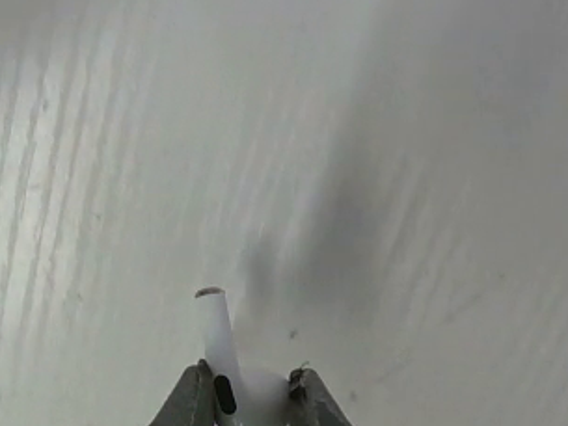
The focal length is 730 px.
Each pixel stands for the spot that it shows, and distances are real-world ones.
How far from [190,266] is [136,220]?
0.016 meters

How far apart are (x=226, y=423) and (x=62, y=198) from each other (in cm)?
6.0

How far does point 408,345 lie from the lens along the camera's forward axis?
16.4 cm

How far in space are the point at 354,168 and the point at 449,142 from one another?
2.0cm

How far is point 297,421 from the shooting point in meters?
0.112

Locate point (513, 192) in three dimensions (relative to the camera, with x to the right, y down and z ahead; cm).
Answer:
(4.9, -0.4, 15.7)

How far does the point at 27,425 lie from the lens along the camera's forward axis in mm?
169

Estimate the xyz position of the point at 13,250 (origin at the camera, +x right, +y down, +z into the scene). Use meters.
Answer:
(-0.060, 0.008, 0.160)

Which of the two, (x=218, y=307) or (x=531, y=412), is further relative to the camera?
(x=531, y=412)

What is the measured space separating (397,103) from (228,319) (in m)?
0.057

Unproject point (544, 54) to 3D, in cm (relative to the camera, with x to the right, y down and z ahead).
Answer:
(5.2, -3.2, 15.2)

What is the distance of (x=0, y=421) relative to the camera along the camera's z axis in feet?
0.552

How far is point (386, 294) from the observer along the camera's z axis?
162 mm

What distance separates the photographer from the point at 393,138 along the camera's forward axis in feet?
0.510

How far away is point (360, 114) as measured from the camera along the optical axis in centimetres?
15.4

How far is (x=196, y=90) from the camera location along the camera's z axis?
154 mm

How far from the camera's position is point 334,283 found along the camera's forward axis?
162mm

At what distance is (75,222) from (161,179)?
21 millimetres
